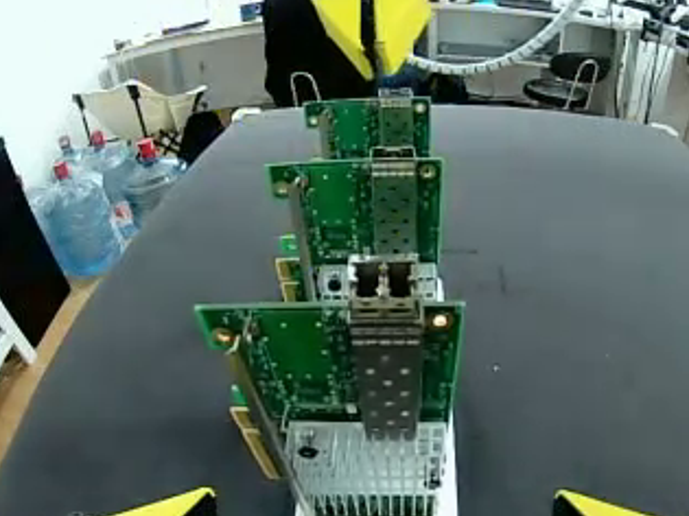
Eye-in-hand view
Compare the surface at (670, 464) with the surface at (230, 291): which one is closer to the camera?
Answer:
The surface at (670, 464).
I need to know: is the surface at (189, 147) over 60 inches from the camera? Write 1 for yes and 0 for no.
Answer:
1
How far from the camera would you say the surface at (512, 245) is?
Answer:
14.4 inches.
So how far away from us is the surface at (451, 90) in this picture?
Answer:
85.2 inches.
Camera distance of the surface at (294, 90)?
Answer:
69.5 inches.
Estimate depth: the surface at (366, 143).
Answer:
9.4 inches.
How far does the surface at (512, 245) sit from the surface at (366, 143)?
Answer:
7.3 inches.
